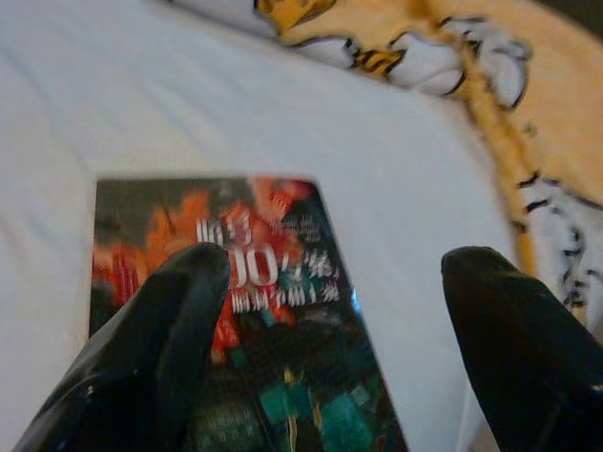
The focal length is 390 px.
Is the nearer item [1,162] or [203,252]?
[203,252]

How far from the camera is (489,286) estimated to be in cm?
7.8

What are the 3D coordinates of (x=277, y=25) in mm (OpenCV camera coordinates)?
(-25, -202, 390)

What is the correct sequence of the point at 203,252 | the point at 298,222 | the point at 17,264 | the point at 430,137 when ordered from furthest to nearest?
the point at 430,137 > the point at 298,222 > the point at 17,264 > the point at 203,252

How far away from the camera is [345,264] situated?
10.06 inches

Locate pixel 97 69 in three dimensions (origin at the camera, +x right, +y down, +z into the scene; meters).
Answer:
(-0.158, -0.121, 0.299)

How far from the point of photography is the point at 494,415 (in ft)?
0.25

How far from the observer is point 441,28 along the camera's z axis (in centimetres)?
44.6

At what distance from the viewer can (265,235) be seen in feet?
0.78

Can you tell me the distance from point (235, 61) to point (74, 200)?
0.21 m

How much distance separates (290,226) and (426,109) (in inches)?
9.96

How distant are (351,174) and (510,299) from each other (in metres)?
0.25

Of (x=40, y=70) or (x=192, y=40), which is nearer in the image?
(x=40, y=70)

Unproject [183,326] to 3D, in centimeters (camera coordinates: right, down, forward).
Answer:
(-2.1, 1.8, 6.8)

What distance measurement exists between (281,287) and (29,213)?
0.465 ft

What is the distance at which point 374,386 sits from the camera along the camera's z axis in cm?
20.6

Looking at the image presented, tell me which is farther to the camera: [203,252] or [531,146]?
[531,146]

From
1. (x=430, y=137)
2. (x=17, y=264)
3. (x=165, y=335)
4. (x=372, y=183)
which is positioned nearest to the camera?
(x=165, y=335)

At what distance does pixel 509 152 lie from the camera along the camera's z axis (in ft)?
1.21

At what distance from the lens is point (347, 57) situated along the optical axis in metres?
0.41

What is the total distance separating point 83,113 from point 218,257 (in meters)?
0.23

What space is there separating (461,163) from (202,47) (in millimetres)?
270

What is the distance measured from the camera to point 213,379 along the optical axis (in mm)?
183
